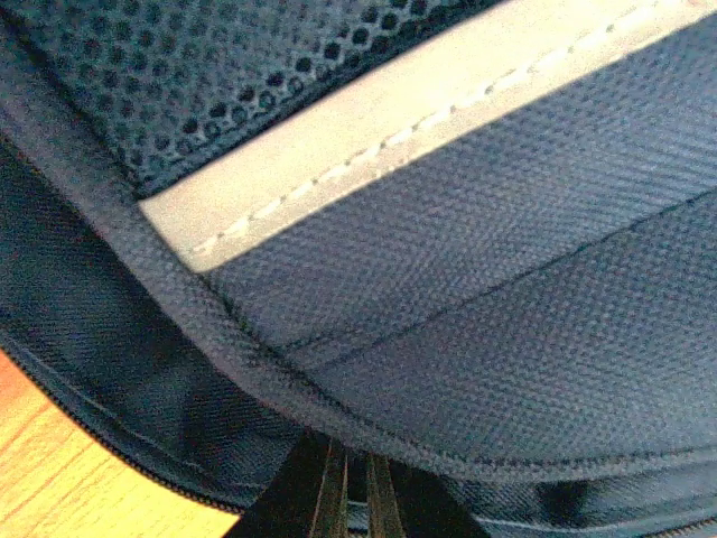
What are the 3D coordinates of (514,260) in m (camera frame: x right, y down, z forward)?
(0.024, -0.002, 0.066)

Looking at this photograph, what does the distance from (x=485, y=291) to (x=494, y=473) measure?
0.029m

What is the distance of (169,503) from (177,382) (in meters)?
0.081

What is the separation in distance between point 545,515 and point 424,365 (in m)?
0.046

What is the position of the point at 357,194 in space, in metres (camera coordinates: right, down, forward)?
(0.001, -0.011, 0.062)

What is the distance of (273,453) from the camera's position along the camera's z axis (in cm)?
9.1

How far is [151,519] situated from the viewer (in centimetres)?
15.1

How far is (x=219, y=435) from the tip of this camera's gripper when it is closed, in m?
0.030

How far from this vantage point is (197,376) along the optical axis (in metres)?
0.098

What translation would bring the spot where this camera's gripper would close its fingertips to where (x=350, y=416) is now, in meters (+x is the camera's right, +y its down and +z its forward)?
(-0.001, -0.011, -0.026)

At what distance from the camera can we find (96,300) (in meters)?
0.097

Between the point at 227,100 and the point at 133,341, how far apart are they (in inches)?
2.51

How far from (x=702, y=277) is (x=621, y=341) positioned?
0.61 inches

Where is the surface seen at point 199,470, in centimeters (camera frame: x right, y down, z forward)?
(-3.4, 4.4, 9.5)

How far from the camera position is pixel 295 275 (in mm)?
65

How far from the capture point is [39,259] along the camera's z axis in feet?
0.316

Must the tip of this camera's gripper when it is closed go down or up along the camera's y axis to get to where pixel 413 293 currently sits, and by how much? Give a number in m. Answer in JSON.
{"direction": "up", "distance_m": 0.031}

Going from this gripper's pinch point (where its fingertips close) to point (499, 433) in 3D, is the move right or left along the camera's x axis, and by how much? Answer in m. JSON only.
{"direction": "right", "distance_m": 0.022}

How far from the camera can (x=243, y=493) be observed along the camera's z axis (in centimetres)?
9.2

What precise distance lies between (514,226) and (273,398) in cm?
4.4

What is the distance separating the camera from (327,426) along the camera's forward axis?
0.225 feet

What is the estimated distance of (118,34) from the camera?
0.182 ft
